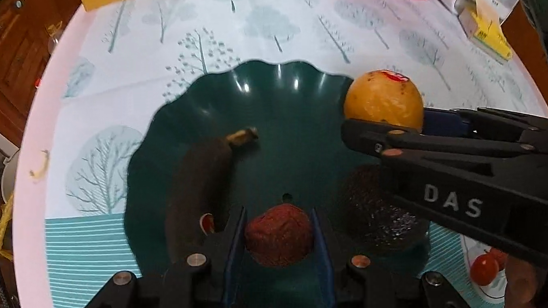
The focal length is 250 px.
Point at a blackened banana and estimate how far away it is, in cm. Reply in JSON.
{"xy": [199, 189], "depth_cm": 15.2}
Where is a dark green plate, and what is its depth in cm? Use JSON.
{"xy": [296, 104], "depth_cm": 21.8}
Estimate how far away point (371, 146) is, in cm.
12.5
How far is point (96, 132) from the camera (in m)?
0.192
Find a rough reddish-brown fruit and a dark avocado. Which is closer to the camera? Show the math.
Rough reddish-brown fruit: pixel (279, 235), depth ≈ 10.3 cm
Dark avocado: pixel (381, 213), depth ≈ 14.2 cm
Compare the depths: 10.3 < 14.2
Closer to the camera: rough reddish-brown fruit
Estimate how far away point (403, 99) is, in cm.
12.0
